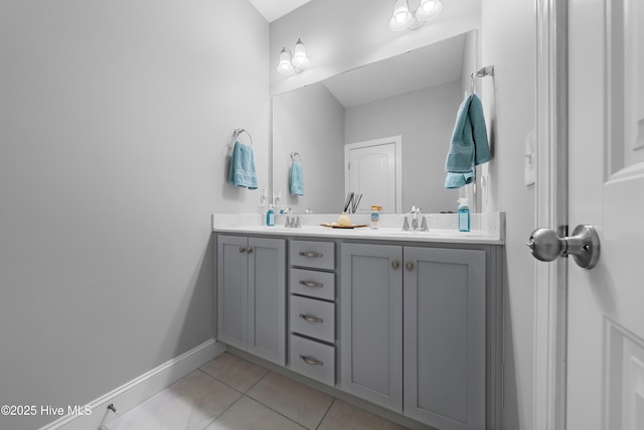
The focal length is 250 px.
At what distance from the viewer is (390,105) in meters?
1.65

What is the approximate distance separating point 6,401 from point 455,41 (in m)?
2.61

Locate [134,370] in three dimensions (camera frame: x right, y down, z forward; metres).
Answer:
(-0.96, 0.79, 1.27)

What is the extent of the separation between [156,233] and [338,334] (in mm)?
1125

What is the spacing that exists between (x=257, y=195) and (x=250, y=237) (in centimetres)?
62

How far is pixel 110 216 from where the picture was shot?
119 cm

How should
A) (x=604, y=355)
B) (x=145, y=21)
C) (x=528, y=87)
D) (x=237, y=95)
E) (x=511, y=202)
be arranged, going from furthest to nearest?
(x=237, y=95)
(x=145, y=21)
(x=511, y=202)
(x=528, y=87)
(x=604, y=355)

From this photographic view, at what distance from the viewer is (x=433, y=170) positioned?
152 centimetres

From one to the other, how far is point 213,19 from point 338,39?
88 cm

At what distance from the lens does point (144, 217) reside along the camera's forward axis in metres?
1.33

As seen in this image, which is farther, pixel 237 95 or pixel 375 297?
pixel 237 95

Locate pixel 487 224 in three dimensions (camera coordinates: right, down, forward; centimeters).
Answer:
(75, 4, 112)

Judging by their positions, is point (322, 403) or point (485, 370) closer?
point (485, 370)

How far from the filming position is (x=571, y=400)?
16.5 inches

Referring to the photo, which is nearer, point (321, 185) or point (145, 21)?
point (145, 21)

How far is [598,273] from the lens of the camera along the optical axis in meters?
0.34

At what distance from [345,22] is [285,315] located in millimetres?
2027

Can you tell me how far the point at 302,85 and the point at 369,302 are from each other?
1.75 metres

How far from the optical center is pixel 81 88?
111cm

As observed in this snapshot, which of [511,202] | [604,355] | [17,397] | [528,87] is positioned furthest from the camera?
[17,397]

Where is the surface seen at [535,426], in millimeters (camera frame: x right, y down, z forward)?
(467, 461, 542)

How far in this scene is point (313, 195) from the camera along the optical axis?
6.48 feet

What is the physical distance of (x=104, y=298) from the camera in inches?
46.1
